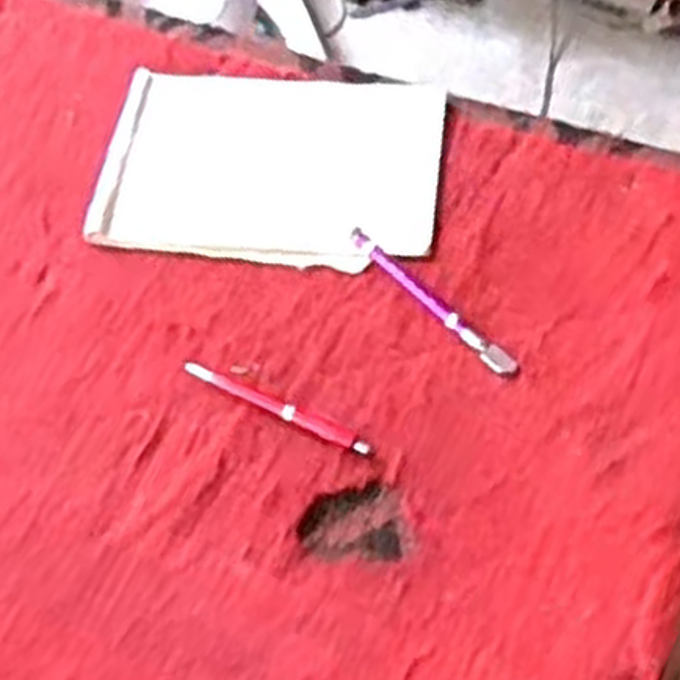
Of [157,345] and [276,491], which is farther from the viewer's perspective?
[157,345]

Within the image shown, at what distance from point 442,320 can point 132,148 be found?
299mm

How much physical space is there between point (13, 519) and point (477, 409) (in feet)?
1.012

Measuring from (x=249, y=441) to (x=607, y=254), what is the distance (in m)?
0.291

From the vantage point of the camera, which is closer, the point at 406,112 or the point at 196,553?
the point at 196,553

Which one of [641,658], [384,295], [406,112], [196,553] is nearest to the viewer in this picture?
[641,658]

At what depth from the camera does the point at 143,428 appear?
788mm

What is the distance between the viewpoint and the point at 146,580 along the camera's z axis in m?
0.717

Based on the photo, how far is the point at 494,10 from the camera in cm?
229.8

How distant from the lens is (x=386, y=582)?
27.56 inches

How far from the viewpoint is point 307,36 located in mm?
2244

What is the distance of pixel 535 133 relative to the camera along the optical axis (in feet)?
3.010

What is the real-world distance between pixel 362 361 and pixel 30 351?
9.33 inches

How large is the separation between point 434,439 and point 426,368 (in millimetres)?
55

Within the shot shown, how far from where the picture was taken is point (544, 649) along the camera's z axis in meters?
0.660

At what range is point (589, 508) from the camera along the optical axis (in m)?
0.707

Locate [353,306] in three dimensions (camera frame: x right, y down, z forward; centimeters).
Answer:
(1.0, -2.4, 82.2)

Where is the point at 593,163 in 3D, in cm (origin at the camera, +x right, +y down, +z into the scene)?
(19.9, -13.9, 89.0)

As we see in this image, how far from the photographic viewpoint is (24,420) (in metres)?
0.803

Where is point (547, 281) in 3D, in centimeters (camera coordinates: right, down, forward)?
(15.1, -4.3, 82.4)

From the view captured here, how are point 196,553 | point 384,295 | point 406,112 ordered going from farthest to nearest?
point 406,112 > point 384,295 > point 196,553

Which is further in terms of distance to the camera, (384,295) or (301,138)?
(301,138)

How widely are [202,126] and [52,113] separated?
130mm
